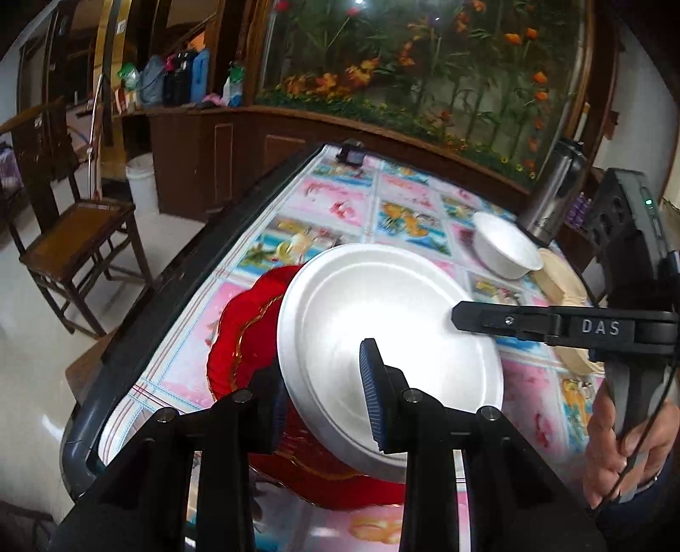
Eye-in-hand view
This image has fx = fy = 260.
Out of the counter at (323, 212) and point (331, 275), which one is the farther away? Tell me briefly.
Answer: the counter at (323, 212)
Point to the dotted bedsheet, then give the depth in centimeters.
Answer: I can't tell, because I don't see any dotted bedsheet.
Depth ordering question: the red plate in front of point (516, 376) relative to the camera? Yes or no?
Answer: yes
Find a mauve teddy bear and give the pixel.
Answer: I'd need a view that shows the mauve teddy bear, and this one doesn't.
Where in the image do you see a tilted white plate, and how far from the camera (in centimeters)?
Answer: (383, 323), 16.0 cm
